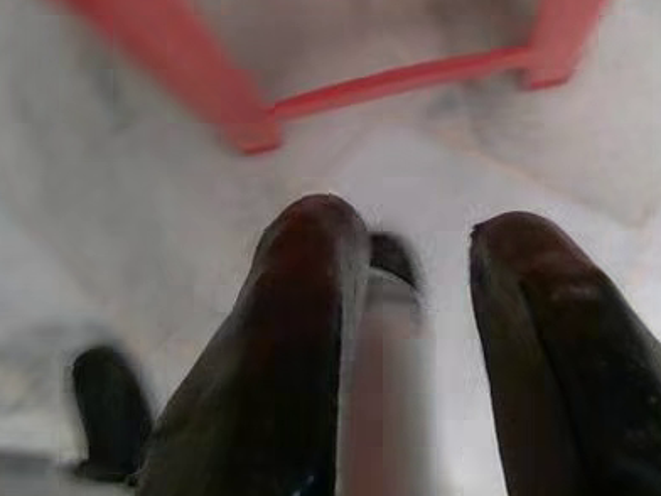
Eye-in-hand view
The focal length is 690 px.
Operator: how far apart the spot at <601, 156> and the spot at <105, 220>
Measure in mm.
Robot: approx. 475 mm
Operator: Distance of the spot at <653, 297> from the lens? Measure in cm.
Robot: approx. 61.0 cm
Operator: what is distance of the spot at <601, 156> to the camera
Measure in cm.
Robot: approx. 60.5 cm
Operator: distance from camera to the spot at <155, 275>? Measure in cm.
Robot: approx. 65.9 cm
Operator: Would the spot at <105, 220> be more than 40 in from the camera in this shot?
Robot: no
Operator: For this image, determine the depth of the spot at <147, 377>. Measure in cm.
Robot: approx. 66.5 cm
